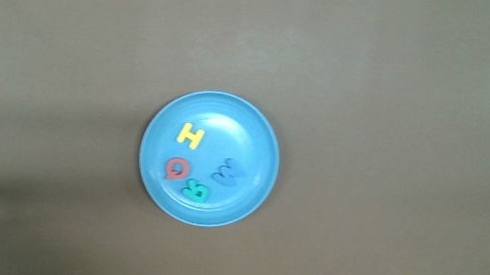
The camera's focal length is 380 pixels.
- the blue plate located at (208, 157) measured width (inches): 7.8
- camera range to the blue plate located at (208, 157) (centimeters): 55.7
